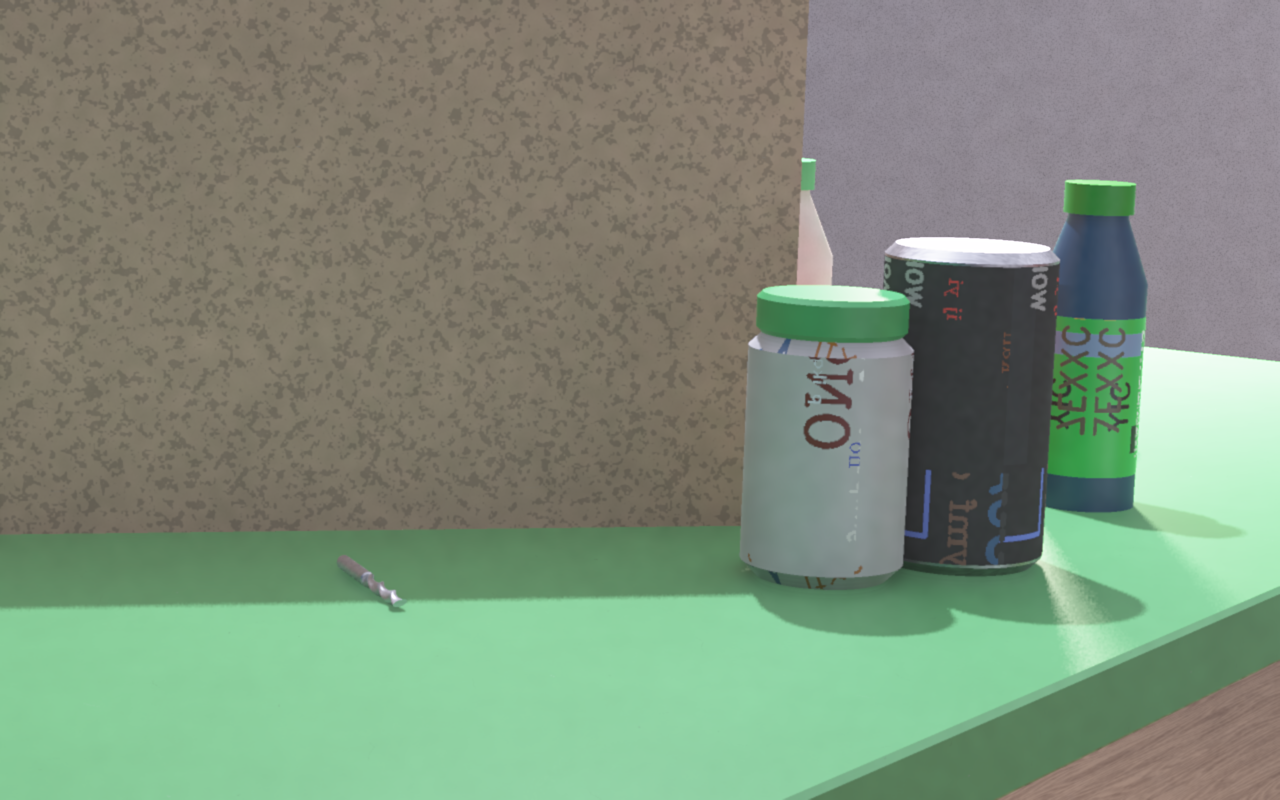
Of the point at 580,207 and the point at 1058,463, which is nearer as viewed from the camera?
the point at 580,207

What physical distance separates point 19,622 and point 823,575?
11.11 inches

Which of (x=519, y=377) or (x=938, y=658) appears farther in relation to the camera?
(x=519, y=377)

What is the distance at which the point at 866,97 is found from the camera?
5.730 metres

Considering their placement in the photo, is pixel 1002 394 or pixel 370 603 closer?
pixel 370 603

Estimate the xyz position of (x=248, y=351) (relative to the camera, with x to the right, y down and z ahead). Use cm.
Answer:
(-15.1, -1.9, 98.0)

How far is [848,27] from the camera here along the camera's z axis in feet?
18.908

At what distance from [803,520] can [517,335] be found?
0.154 m

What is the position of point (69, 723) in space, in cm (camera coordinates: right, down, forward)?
(-16.2, 9.2, 72.1)

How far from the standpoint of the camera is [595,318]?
3.311ft

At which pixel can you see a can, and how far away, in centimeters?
(977, 400), 94.2 centimeters

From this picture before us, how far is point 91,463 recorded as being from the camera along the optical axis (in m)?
0.973

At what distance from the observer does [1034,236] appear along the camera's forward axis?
5346 mm

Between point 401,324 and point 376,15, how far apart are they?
0.119 metres

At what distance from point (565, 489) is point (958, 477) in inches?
6.46

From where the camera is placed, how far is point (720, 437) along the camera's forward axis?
40.49 inches

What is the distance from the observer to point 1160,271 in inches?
199.95

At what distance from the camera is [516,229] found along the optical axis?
996 millimetres
